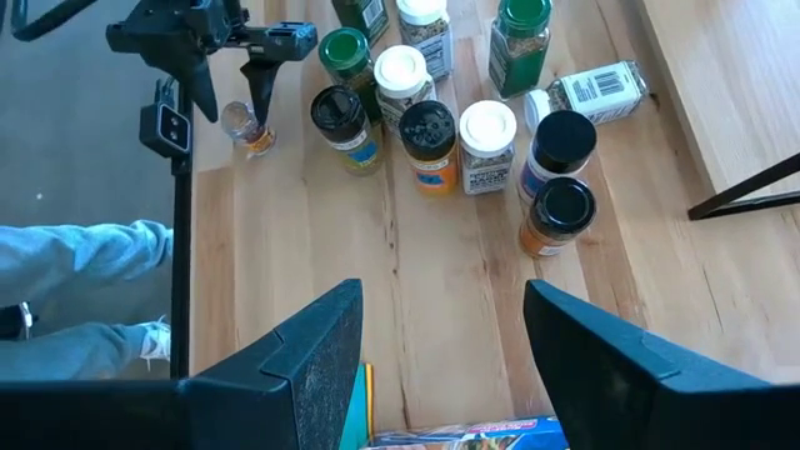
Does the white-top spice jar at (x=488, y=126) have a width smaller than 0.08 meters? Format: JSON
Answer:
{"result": true}
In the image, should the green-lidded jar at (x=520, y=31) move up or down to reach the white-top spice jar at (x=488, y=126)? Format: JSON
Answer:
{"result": "down"}
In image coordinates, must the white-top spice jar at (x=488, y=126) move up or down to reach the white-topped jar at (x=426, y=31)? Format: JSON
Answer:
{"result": "up"}
